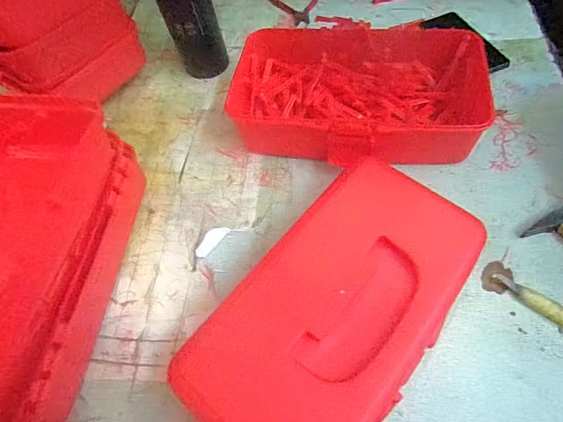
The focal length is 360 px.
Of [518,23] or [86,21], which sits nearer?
[86,21]

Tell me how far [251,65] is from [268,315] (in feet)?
1.271

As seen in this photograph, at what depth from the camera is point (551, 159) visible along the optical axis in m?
0.489

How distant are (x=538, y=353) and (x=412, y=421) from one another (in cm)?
15.7

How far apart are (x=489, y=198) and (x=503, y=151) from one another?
0.088 meters

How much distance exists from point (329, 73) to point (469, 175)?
0.836 feet

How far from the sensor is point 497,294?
406mm

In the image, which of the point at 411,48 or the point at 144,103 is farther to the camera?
the point at 144,103

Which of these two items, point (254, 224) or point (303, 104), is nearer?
point (254, 224)

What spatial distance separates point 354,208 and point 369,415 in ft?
0.662

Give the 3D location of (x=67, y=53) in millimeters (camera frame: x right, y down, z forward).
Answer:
(-301, -223, 540)

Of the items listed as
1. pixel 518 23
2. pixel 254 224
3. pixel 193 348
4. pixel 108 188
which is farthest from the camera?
pixel 518 23

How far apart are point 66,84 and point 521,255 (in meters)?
0.671

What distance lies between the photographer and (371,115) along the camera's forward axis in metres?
0.530

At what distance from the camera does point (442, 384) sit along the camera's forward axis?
37.1 centimetres

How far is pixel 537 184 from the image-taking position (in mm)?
468

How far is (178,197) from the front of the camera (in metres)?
0.544

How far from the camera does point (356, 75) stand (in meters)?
0.551

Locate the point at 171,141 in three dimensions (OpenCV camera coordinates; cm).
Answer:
(-17.6, -11.2, 60.1)

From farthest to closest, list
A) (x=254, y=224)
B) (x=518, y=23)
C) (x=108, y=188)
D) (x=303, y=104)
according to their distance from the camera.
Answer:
1. (x=518, y=23)
2. (x=303, y=104)
3. (x=254, y=224)
4. (x=108, y=188)

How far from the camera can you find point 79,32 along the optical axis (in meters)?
0.537

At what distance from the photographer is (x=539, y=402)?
0.352 metres

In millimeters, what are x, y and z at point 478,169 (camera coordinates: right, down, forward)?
(281, -60, 498)
